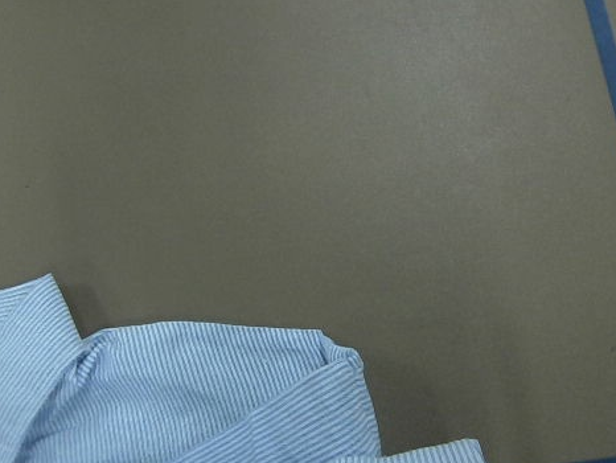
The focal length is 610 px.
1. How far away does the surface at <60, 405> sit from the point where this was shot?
around 30.4 centimetres
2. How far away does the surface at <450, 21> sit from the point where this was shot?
around 33.5 centimetres
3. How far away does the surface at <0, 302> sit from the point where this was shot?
around 32.6 centimetres
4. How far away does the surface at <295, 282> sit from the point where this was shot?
around 31.1 centimetres
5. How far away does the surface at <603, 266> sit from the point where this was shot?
around 29.3 centimetres
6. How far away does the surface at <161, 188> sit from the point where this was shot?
around 33.3 centimetres
